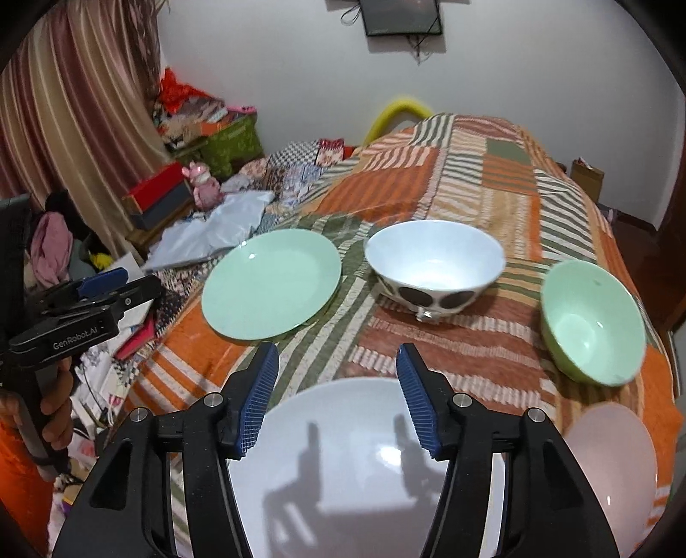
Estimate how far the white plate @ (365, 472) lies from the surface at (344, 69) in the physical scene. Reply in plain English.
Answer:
The distance from the surface at (344, 69) to the white plate @ (365, 472) is 1667 mm.
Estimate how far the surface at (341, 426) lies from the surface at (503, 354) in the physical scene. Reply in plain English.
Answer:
The distance from the surface at (503, 354) to the surface at (341, 426) is 149 mm.
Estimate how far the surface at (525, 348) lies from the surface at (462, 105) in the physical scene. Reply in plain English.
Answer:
The distance from the surface at (462, 105) to the surface at (525, 348) is 1465 mm.
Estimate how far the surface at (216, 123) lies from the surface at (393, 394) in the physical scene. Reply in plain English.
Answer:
The distance from the surface at (393, 394) to the surface at (216, 123) is 1657 mm.
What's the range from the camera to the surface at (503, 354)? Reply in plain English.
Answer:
The camera is separated from the surface at (503, 354) by 193 mm.
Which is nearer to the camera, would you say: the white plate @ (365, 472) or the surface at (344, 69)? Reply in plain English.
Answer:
Between the white plate @ (365, 472) and the surface at (344, 69), the one that comes first in depth is the white plate @ (365, 472).
